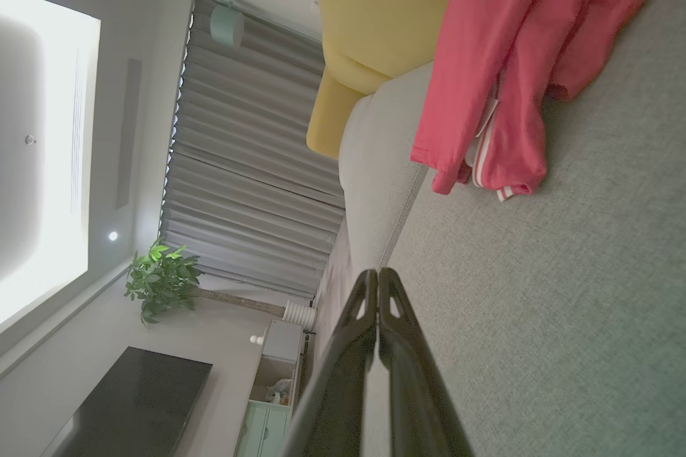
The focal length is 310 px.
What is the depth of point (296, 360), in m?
2.809
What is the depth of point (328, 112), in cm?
255.9
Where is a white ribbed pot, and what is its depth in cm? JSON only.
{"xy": [298, 313], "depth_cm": 346.9}
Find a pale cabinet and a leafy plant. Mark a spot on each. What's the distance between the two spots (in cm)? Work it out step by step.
Pale cabinet: at (279, 355), depth ≈ 278.9 cm
Leafy plant: at (158, 278), depth ≈ 290.3 cm
Offset in the image plane ≈ 135.7 cm
Depth offset = 290.3 - 278.9 = 11.4 cm
Straight-line distance = √(offset in the image plane² + depth offset²) = √(135.7² + 11.4²) = 136.2 cm
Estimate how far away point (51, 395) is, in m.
2.098
